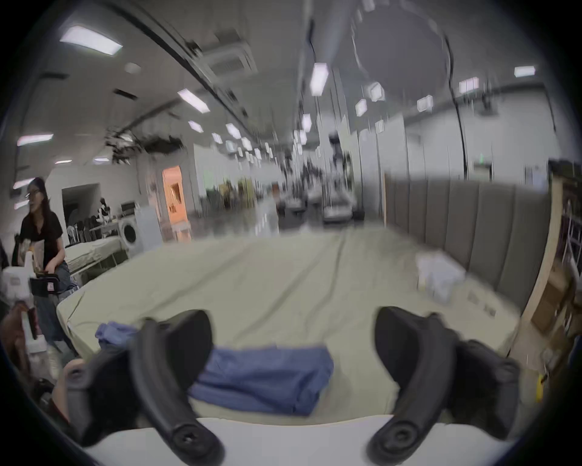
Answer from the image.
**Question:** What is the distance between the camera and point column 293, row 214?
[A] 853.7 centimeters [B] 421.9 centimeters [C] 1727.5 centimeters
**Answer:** [B]

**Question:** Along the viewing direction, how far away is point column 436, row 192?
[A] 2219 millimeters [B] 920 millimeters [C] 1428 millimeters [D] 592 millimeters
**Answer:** [D]

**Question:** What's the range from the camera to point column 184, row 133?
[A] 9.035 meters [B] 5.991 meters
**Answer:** [B]

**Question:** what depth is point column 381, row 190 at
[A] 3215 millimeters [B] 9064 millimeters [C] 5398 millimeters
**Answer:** [A]

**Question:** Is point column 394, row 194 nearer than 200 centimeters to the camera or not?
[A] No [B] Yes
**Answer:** [B]

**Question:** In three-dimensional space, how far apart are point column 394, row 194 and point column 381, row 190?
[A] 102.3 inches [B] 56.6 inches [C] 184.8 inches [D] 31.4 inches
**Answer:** [A]

